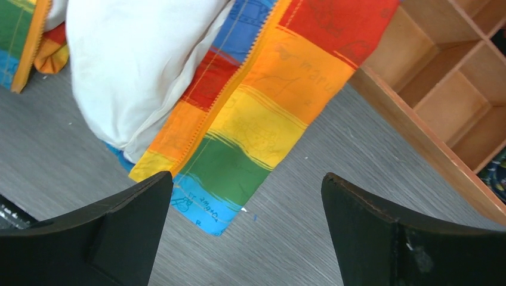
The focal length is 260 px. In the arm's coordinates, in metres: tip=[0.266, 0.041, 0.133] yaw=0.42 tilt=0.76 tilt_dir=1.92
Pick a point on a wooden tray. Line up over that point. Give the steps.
Wooden tray: at (429, 80)
Spot straight below the gripper: (239, 153)
Error right in the image ~ 0.174 m
Error up in the image ~ 0.069 m
Image right, in the arm's axes = (cos(yaw), sin(yaw)) = (cos(0.42), sin(0.42)) = (0.913, 0.408)
Image up, in the arm's axes = (-sin(yaw), cos(yaw)) = (-0.408, 0.913)
Move = error right * image right + error up * image up = 0.174 * (0.913, 0.408) + 0.069 * (-0.408, 0.913) = (0.131, 0.134) m
Goal = tip + move = (0.266, 0.041) + (0.131, 0.134) = (0.397, 0.175) m
Length of the move = sqrt(0.131**2 + 0.134**2) = 0.187 m
Lined up already (within 0.02 m)? 0.187 >= 0.02, so no
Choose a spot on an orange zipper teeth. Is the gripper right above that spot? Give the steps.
Orange zipper teeth: at (25, 62)
Spot straight below the gripper: (239, 153)
Error right in the image ~ -0.191 m
Error up in the image ~ 0.084 m
Image right, in the arm's axes = (cos(yaw), sin(yaw)) = (cos(0.42), sin(0.42)) = (0.913, 0.408)
Image up, in the arm's axes = (-sin(yaw), cos(yaw)) = (-0.408, 0.913)
Move = error right * image right + error up * image up = -0.191 * (0.913, 0.408) + 0.084 * (-0.408, 0.913) = (-0.209, -0.001) m
Goal = tip + move = (0.266, 0.041) + (-0.209, -0.001) = (0.057, 0.040) m
Length of the move = sqrt((-0.209)**2 + (-0.001)**2) = 0.209 m
Lined up (within 0.02 m)? 0.209 >= 0.02, so no
